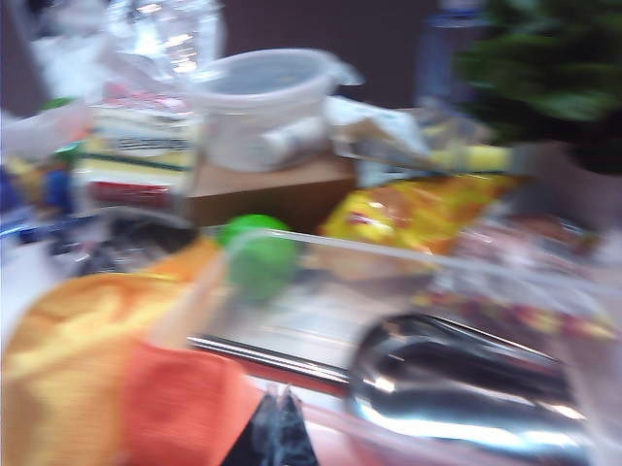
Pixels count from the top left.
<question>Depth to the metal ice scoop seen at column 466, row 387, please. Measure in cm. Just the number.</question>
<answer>29.5</answer>
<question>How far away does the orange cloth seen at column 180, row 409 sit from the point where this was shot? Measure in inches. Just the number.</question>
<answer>9.5</answer>
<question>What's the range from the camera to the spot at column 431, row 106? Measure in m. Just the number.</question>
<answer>0.489</answer>
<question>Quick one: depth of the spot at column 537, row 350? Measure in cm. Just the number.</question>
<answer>32.8</answer>
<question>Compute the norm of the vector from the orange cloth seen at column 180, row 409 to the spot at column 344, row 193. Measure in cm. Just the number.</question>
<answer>26.6</answer>
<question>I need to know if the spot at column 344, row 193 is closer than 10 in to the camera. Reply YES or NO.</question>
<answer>NO</answer>
